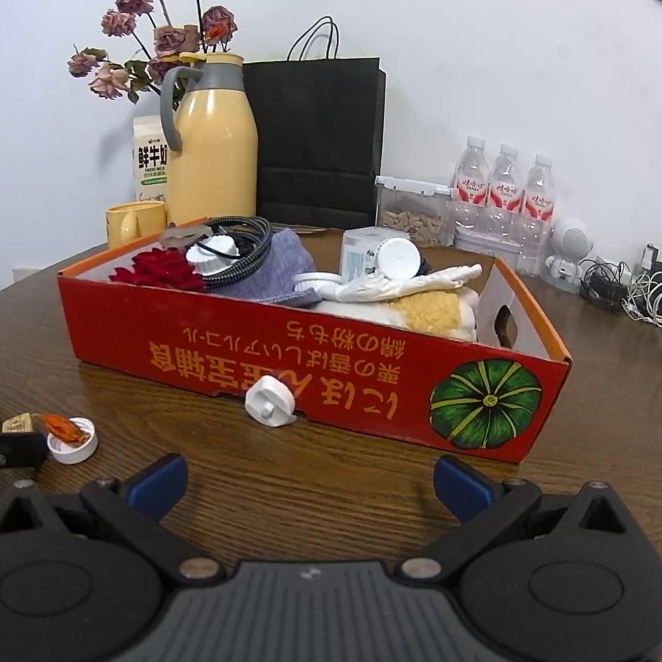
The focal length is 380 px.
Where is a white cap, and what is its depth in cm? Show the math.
Location: (270, 401)
Edges: (252, 385), (290, 423)
Size in the image = sqrt((290 - 252)**2 + (423 - 385)**2) = 54 px
Physical size ~ 2.9 cm
Depth = focal length * physical size / size in the image = 380 * 2.9 / 54 = 20.4 cm
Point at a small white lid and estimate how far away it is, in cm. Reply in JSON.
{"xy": [397, 256], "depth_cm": 22.7}
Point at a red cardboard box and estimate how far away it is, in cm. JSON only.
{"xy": [482, 398], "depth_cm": 17.6}
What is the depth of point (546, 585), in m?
0.045
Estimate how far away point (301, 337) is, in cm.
18.6
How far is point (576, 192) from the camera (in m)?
0.511
